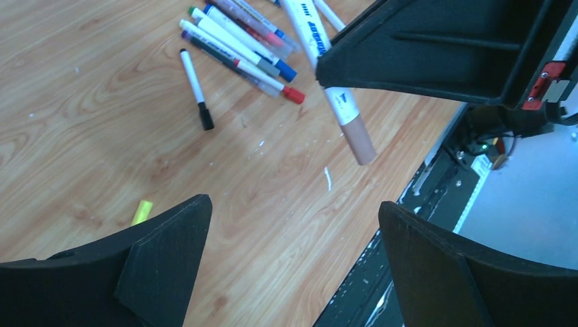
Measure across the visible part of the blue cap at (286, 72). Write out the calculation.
True span: about 2.9 cm
Opposite edges: (276, 64), (293, 78)
Span in the image = sqrt((293 - 276)^2 + (78 - 64)^2) = 22 px
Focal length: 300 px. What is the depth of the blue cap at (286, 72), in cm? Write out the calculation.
Distance from the camera = focal length * true span / span in the image = 300 * 2.9 / 22 = 39.5 cm
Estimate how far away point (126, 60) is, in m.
0.34
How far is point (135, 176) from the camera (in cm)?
32.3
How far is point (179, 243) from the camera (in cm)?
11.1
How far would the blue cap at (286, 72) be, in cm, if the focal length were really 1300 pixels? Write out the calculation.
Distance from the camera = focal length * true span / span in the image = 1300 * 2.9 / 22 = 171.4 cm
